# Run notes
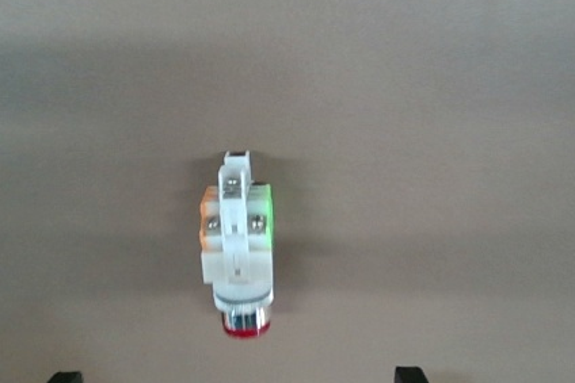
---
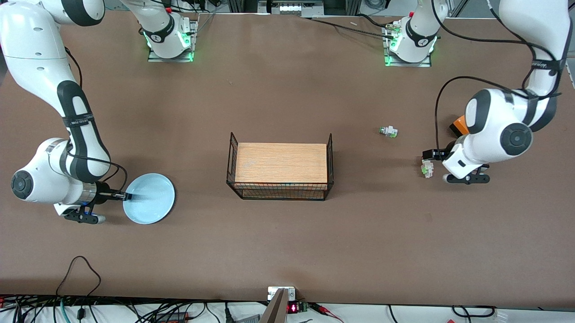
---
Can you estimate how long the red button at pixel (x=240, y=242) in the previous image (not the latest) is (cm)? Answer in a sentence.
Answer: The length of the red button at pixel (x=240, y=242) in the previous image (not the latest) is about 8.4 centimetres.
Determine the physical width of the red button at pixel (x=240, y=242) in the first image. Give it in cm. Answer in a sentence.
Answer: The real width of the red button at pixel (x=240, y=242) in the first image is roughly 3.0 centimetres.
